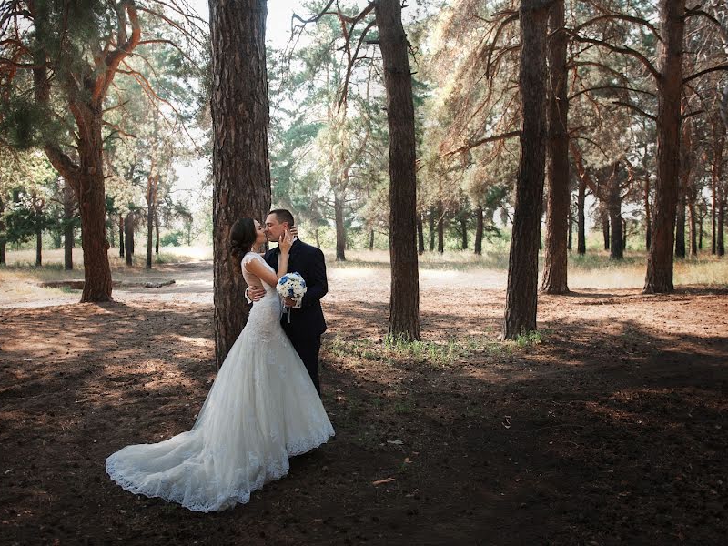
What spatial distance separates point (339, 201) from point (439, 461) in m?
32.6

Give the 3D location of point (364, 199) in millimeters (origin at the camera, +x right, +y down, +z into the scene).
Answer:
(19, -4692, 34414)

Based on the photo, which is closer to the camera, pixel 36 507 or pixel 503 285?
pixel 36 507

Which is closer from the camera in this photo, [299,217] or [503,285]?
[503,285]

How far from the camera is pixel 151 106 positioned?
1770 cm

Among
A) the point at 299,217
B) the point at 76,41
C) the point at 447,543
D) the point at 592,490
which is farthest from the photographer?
the point at 299,217

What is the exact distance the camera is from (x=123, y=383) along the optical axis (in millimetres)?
7022

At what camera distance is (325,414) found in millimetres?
4787

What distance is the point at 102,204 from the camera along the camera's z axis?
15.0m

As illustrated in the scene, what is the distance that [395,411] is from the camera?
19.5 feet

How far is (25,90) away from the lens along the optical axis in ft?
39.4

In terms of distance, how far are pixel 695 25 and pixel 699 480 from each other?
16.4m

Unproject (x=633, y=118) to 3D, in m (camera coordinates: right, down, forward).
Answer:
(12.34, -7.06, 24.84)

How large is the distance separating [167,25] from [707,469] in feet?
53.2

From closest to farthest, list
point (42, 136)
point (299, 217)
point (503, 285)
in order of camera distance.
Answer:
point (42, 136) → point (503, 285) → point (299, 217)

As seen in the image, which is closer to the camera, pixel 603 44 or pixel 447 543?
pixel 447 543

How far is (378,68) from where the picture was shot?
1059cm

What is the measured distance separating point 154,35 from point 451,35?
892 cm

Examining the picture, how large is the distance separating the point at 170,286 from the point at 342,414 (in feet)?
67.8

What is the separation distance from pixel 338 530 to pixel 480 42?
12263mm

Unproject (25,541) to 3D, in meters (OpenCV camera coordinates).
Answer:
(-2.24, 1.78, 3.51)

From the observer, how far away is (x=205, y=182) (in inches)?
1252

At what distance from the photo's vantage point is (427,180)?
12416 mm
